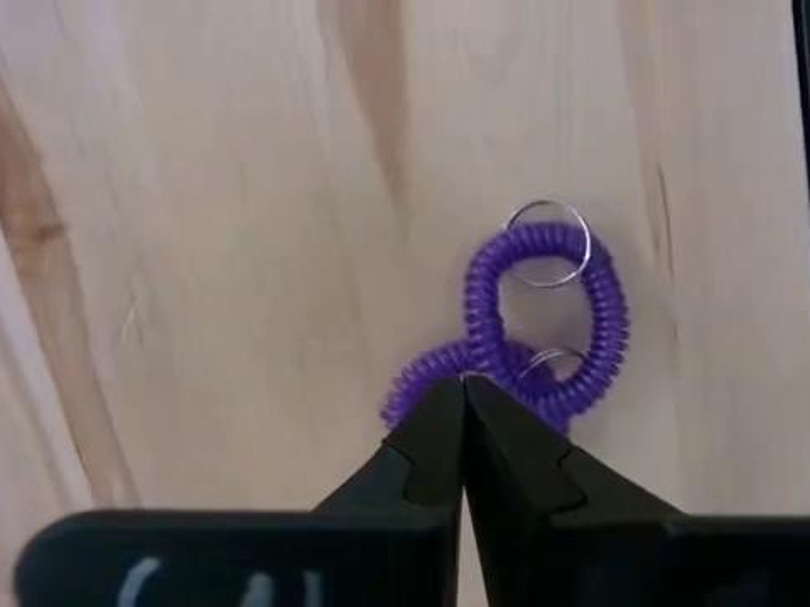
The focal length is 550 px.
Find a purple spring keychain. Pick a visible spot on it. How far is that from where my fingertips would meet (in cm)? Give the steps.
Where the fingertips would meet: at (470, 404), depth ~ 11.0 cm
Purple spring keychain: at (488, 354), depth ~ 15.8 cm
Forward = object depth - fingertip depth = 15.8 - 11.0 = 4.8 cm
Right of the fingertips ~ 1.0 cm
Down from the fingertips ~ -0.6 cm
Straight-line distance = sqrt(forward**2 + right**2 + down**2) = sqrt(4.8**2 + 1.0**2 + (-0.6)**2) = 4.9 cm
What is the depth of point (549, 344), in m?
0.167
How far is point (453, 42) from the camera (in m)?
0.152
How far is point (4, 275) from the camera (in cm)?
15.0
